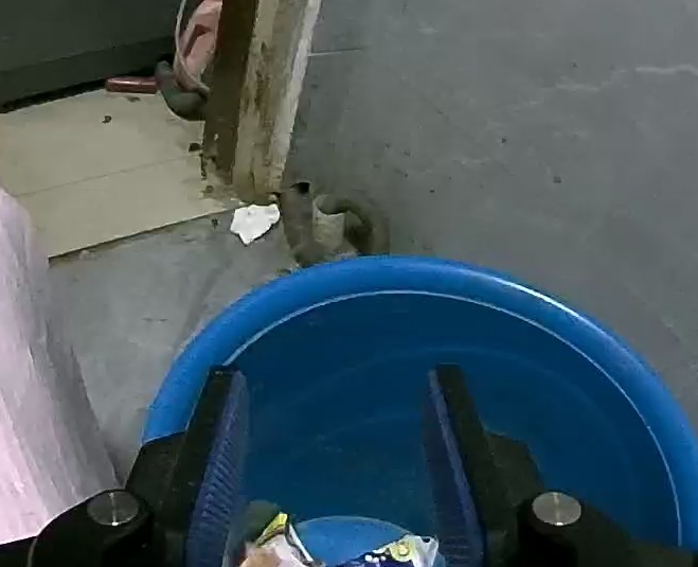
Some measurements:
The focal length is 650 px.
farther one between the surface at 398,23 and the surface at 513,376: the surface at 398,23
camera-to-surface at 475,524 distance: 0.083 meters
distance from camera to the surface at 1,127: 0.981 meters
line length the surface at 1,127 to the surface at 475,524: 1.126 meters
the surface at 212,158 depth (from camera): 1.009 meters
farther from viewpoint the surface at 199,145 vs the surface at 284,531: the surface at 199,145
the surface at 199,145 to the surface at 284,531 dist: 0.747 meters
